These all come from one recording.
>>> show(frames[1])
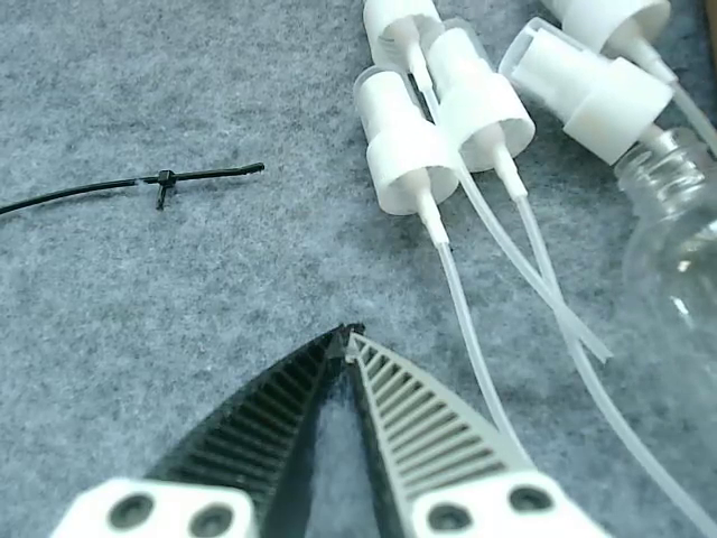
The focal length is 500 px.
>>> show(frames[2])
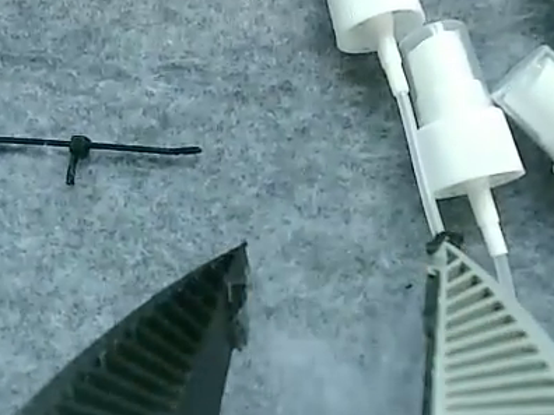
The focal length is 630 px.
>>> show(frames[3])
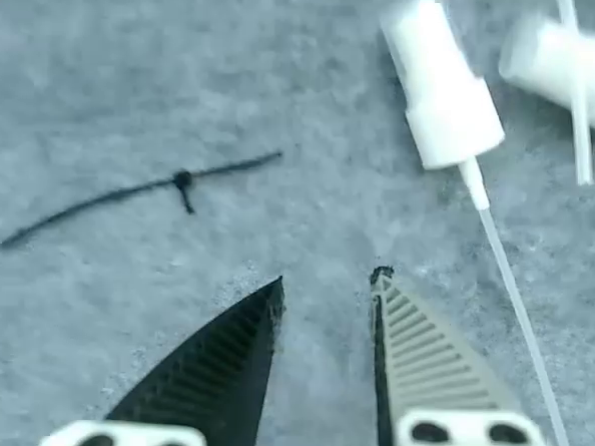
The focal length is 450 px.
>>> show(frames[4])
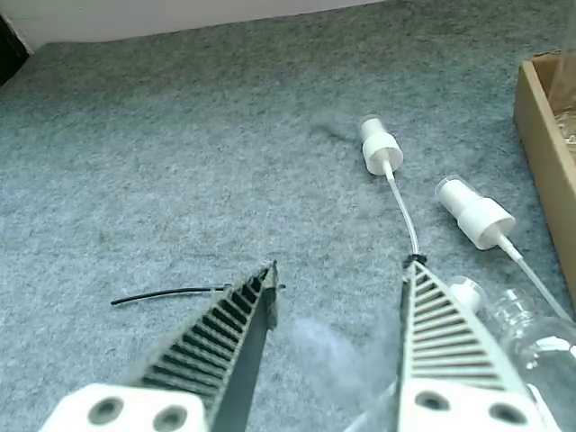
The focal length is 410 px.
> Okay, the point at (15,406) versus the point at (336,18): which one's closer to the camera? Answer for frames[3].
point at (336,18)
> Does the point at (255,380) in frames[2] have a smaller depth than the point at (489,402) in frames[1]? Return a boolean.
False
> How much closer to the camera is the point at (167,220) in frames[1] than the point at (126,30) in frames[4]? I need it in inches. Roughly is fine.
12
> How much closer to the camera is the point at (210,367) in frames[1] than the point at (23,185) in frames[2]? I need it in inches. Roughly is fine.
1
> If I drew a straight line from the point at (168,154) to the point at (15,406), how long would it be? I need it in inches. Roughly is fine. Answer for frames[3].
6
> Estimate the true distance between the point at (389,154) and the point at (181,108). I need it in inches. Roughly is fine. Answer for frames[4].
8
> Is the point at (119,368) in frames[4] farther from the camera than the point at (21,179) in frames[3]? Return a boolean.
True
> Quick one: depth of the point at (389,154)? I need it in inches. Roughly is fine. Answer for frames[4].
10
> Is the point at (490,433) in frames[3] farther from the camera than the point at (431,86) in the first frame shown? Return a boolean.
False
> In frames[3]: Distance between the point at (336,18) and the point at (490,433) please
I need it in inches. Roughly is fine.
4
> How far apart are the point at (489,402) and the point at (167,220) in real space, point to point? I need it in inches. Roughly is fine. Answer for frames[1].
5
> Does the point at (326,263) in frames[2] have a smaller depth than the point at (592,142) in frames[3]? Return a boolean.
False
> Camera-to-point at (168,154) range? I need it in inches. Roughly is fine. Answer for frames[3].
6
